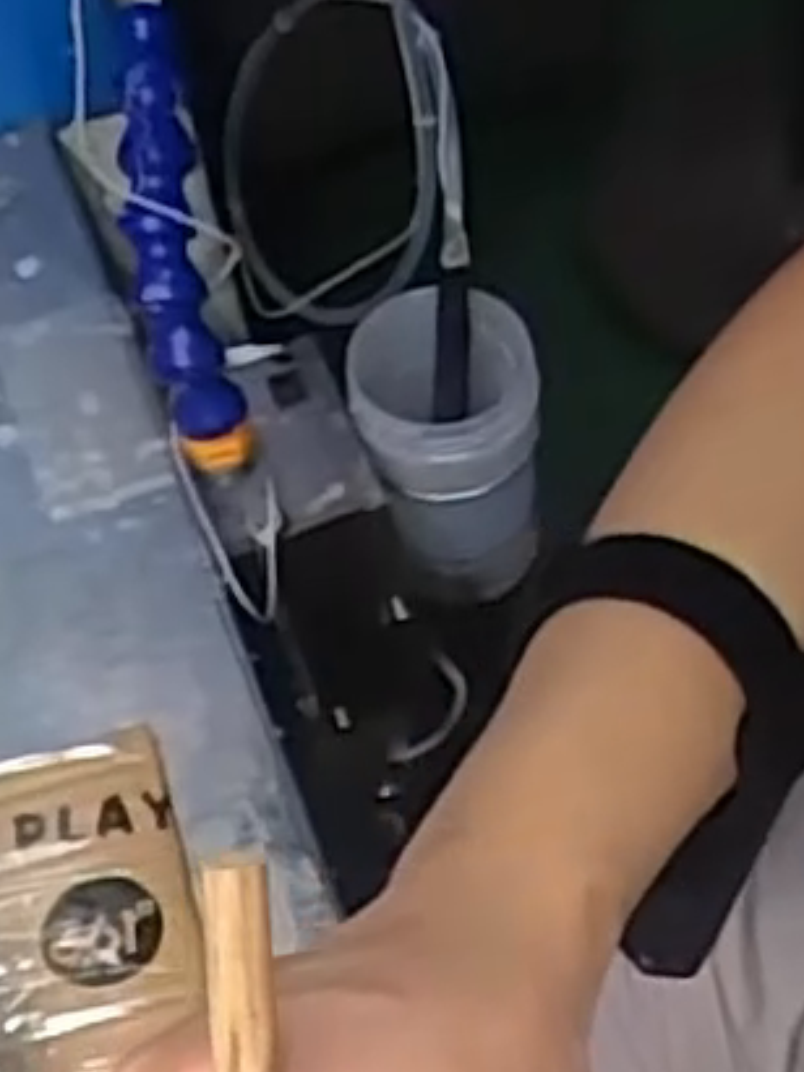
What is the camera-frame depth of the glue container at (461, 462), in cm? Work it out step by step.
Opposite edges: (433, 286), (433, 595)
True span across the view ≈ 12.8 cm
Span in the image = 595 - 286 = 309 px
Focal length ≈ 1700 px
Depth = focal length × true span / span in the image = 1700 × 12.8 / 309 = 70.4 cm
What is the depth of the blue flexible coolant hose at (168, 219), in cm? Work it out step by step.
Opposite edges: (128, 6), (220, 471)
True span across the view ≈ 15.4 cm
Span in the image = √((220 - 128)² + (471 - 6)²) = 474 px
Depth = focal length × true span / span in the image = 1700 × 15.4 / 474 = 55.2 cm
